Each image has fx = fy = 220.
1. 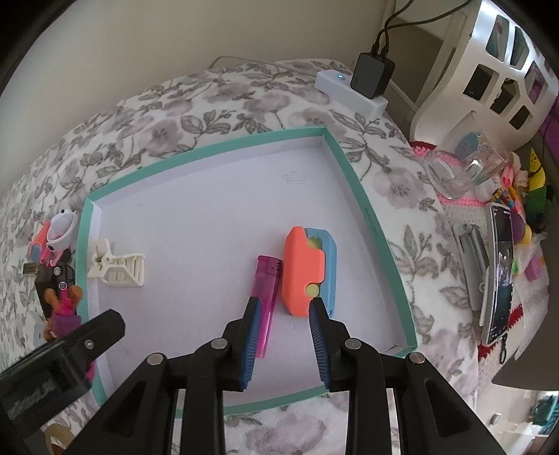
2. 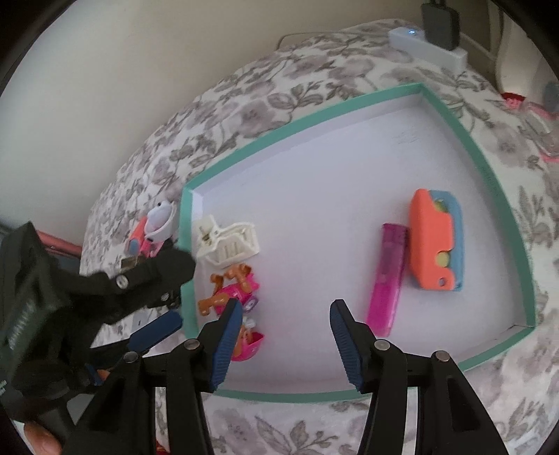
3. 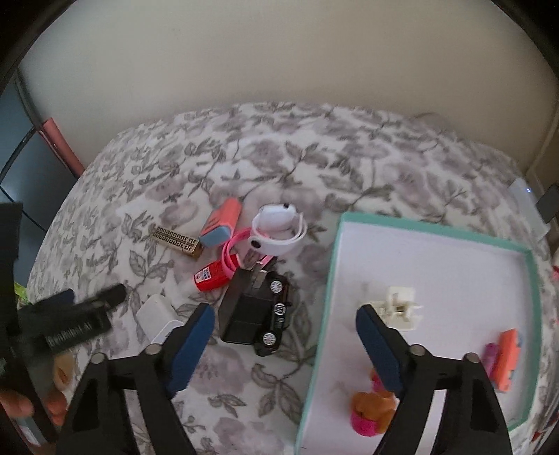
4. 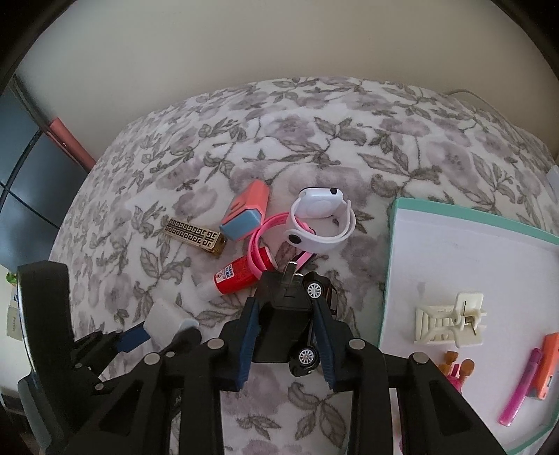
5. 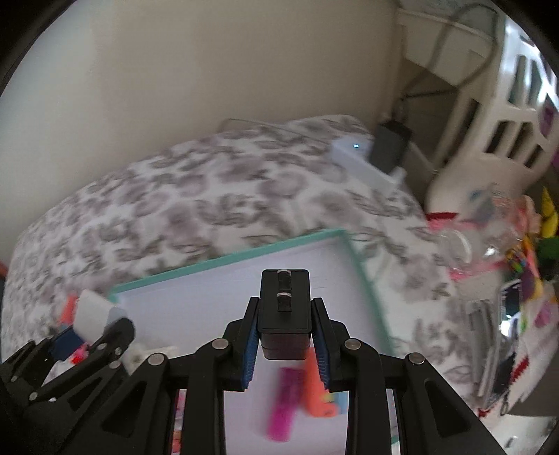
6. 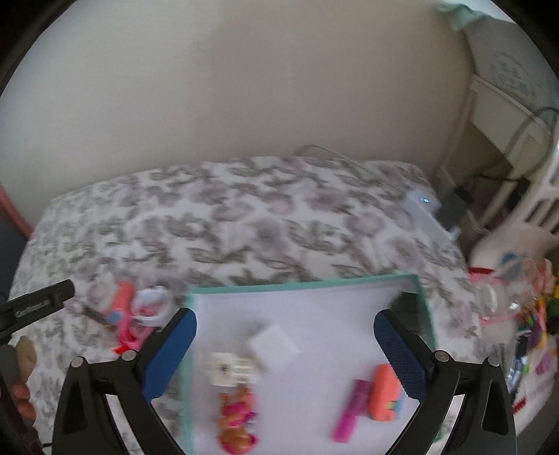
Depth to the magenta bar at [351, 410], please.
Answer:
about 17.8 cm
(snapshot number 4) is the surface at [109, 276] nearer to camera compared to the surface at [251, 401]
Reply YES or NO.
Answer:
NO
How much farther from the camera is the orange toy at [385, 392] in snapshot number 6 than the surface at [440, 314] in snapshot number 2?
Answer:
5.4 cm
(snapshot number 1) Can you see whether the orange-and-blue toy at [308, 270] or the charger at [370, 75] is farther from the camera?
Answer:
the charger
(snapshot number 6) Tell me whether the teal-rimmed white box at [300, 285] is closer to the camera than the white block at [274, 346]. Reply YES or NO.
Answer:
NO
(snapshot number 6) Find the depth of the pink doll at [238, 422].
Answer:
about 15.9 cm
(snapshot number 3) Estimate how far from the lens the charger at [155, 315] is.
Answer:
about 18.6 cm
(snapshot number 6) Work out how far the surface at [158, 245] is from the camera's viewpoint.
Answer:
about 31.8 cm
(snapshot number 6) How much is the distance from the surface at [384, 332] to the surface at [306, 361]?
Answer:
about 16.3 cm
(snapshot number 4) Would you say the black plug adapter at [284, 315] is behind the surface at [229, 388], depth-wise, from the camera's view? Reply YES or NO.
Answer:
YES
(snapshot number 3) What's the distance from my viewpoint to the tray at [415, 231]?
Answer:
about 19.5 cm
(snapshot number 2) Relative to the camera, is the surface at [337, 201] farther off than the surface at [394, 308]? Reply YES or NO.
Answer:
YES
